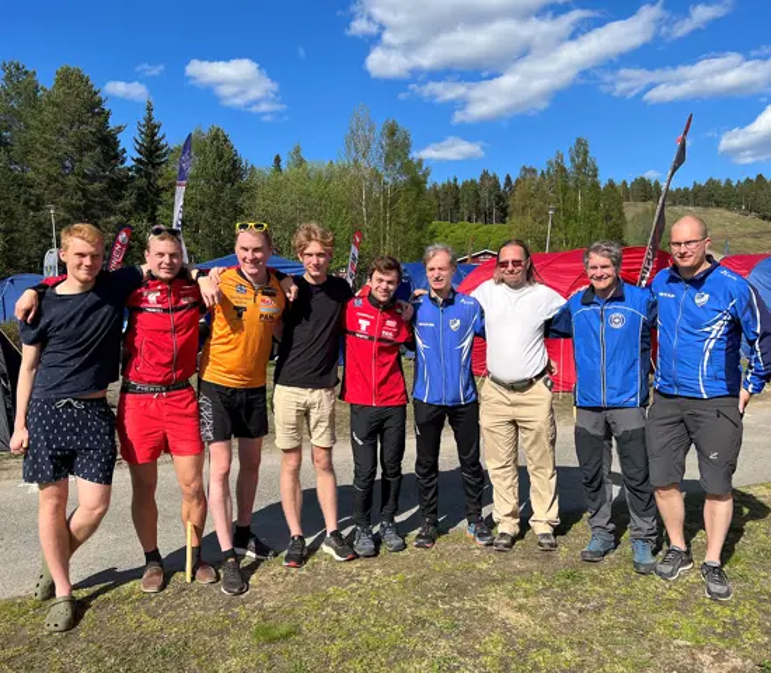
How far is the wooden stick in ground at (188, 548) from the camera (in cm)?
338.5
